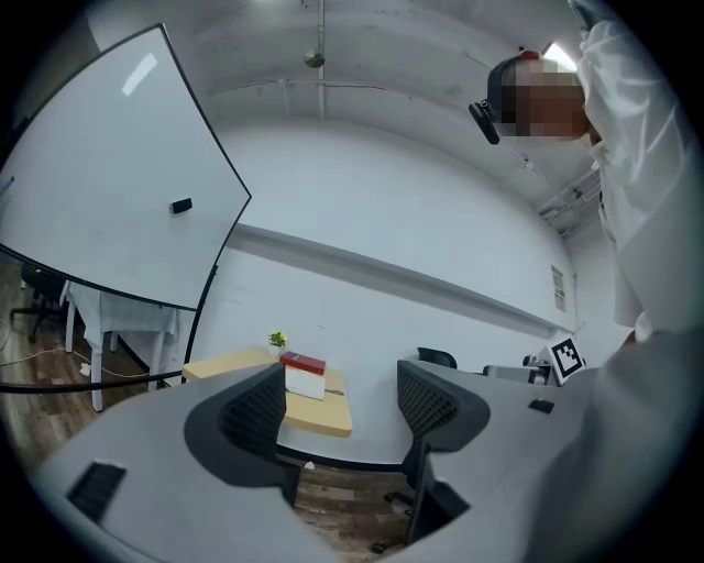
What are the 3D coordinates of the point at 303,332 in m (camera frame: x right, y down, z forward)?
(-0.311, 0.327, 1.041)

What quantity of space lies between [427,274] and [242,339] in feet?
4.371

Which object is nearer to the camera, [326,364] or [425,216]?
[326,364]

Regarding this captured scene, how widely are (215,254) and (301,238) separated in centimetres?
59.2

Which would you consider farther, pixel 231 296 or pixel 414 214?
pixel 414 214

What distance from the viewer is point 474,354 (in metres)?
1.101

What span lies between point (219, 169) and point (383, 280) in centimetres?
127.9

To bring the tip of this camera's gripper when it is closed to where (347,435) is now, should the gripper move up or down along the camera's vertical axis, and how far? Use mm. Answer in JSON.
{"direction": "down", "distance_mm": 418}

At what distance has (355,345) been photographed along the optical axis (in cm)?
105.0

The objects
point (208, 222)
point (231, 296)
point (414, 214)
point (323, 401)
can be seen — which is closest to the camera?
point (323, 401)

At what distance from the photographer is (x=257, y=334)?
100.9cm

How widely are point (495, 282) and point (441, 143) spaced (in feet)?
5.327

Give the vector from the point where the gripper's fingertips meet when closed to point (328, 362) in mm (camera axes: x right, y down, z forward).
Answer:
(-151, 462, 899)

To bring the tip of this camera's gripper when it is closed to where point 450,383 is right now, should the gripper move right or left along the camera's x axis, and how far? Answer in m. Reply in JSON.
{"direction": "right", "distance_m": 0.034}

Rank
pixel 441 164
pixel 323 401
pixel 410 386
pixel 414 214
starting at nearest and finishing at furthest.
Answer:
pixel 410 386 → pixel 323 401 → pixel 414 214 → pixel 441 164

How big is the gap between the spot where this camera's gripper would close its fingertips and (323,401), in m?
0.598

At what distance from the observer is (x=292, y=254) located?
1.164 m

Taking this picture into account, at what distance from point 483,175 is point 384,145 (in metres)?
1.275

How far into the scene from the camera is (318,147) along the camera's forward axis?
1.293 meters

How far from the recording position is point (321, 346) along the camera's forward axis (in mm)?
1029

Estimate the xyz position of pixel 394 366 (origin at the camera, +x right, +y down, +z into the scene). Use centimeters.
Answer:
(29.7, 56.9, 103.6)

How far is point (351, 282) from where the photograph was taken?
115.2cm

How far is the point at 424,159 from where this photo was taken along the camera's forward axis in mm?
1386

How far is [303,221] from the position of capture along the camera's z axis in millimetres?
1067

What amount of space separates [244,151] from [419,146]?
6.054ft

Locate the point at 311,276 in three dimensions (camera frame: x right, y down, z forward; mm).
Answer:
(-269, -45, 1138)
